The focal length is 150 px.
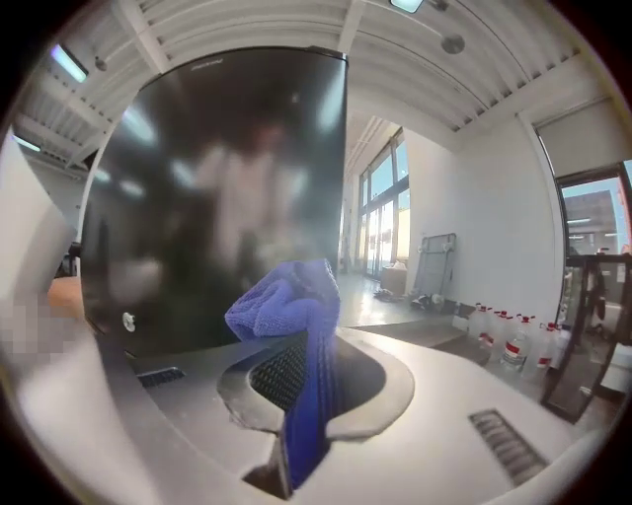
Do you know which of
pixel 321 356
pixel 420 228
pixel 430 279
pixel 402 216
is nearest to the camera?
pixel 321 356

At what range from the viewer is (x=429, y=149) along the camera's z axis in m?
2.022

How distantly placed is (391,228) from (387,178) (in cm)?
166.2

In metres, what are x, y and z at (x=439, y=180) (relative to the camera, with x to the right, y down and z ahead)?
(1.951, -1.235, 1.904)

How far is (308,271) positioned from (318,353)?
57 millimetres

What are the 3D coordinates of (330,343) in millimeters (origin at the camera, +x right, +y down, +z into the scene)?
(6, 59, 90)

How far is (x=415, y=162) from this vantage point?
2.439m

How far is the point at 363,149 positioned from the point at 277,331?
6327 mm

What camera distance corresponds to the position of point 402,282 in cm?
268.9

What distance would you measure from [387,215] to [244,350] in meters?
4.775

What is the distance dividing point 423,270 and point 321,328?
2.710 m

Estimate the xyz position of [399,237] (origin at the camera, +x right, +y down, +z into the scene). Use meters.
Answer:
(2.022, -0.460, 3.569)

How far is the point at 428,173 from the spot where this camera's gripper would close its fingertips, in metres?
3.204

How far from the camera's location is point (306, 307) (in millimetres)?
98

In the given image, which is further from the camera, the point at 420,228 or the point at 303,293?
the point at 420,228

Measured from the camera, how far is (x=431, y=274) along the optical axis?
2017mm

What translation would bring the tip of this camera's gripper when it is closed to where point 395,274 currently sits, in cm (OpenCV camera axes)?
(154.6, 35.4, 277.2)

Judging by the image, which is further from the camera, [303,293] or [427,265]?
[427,265]

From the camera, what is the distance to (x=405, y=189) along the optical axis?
133.18 inches

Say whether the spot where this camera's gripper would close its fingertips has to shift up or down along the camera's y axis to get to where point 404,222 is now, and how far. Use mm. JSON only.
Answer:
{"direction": "up", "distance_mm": 870}

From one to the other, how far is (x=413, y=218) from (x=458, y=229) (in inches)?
41.75

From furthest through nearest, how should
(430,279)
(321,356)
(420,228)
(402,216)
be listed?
(402,216), (420,228), (430,279), (321,356)

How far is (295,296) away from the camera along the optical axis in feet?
0.342

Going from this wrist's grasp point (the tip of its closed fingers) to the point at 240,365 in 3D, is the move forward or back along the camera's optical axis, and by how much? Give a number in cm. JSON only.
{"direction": "back", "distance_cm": 5.3}

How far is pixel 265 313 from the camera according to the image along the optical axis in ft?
0.319

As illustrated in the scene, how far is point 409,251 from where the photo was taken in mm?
2656
